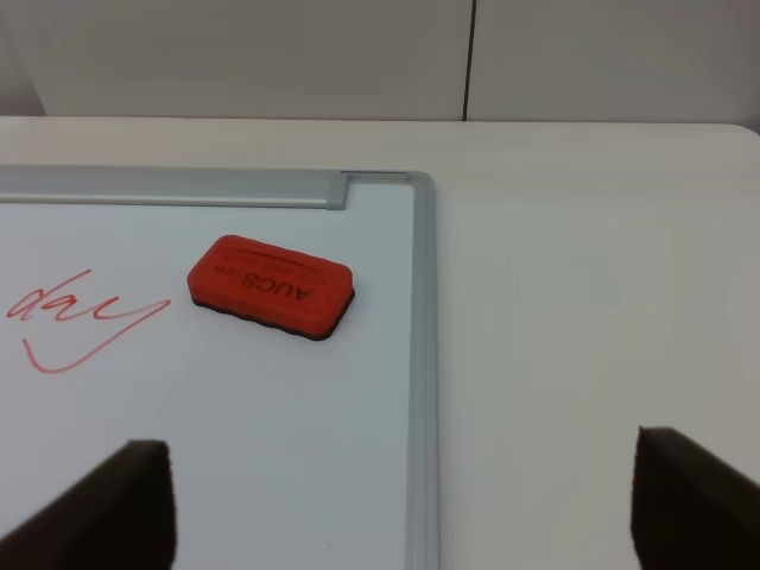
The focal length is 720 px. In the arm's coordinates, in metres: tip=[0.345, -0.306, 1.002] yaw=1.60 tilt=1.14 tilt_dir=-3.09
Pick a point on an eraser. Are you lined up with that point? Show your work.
Eraser: pixel (293, 291)
Going straight down, the gripper lands: below the image
Gap right in the image ~ -0.055 m
Gap up in the image ~ 0.249 m
Image right, in the arm's axes = (cos(yaw), sin(yaw)) = (cos(1.60), sin(1.60)) = (-0.029, 1.000)
Image up, in the arm's axes = (-sin(yaw), cos(yaw)) = (-1.000, -0.029)
Move = gap right * image right + gap up * image up = -0.055 * (-0.029, 1.000) + 0.249 * (-1.000, -0.029) = (-0.247, -0.062) m
Goal = tip + move = (0.345, -0.306) + (-0.247, -0.062) = (0.098, -0.368) m
Length of the move = sqrt((-0.247)**2 + (-0.062)**2) = 0.255 m
Lined up (within 0.02 m)? 0.255 >= 0.02, so no
